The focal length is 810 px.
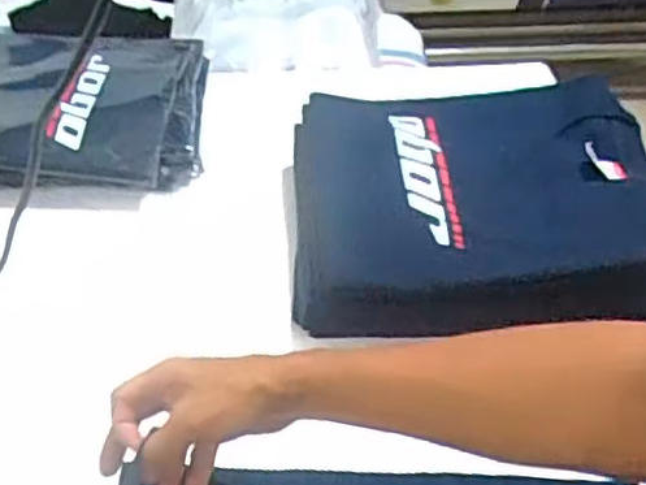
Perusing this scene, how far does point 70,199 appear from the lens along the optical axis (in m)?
0.913

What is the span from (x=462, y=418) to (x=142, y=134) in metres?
0.577

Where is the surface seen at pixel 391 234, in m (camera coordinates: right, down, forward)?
(0.062, -0.008, 0.761)

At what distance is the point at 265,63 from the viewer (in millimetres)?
1149

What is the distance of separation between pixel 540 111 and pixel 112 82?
0.501 m

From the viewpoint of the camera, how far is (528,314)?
767 mm

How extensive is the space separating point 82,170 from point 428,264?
0.416 m

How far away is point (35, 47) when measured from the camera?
4.480 ft

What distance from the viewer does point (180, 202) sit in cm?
96.2

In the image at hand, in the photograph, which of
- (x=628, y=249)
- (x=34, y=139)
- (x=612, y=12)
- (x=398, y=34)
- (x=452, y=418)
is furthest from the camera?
(x=612, y=12)

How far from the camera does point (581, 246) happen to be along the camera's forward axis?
758mm

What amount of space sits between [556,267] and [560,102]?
0.248 m

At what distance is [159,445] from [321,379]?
12.1 cm

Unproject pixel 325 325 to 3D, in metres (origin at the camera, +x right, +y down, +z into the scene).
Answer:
(0.002, 0.079, 0.774)

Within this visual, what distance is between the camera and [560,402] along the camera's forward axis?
47.5 centimetres

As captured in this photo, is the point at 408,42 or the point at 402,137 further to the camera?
the point at 408,42

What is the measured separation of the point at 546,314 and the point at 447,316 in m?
0.088

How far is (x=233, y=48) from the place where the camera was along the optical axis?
115.8cm

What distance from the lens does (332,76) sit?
3.921ft

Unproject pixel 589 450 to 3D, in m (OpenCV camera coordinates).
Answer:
(0.145, 0.114, 0.469)

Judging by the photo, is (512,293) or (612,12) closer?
(512,293)

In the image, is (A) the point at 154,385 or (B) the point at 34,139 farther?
(B) the point at 34,139

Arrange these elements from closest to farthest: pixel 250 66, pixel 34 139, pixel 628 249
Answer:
pixel 628 249 < pixel 34 139 < pixel 250 66
